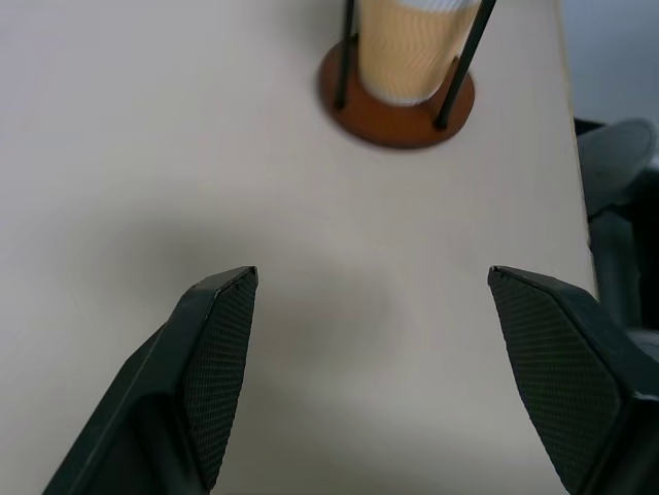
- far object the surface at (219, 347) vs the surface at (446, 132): surface at (446, 132)
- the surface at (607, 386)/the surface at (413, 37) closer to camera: surface at (607, 386)
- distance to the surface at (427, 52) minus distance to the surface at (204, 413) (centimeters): 16.8
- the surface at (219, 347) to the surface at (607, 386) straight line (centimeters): 6.3
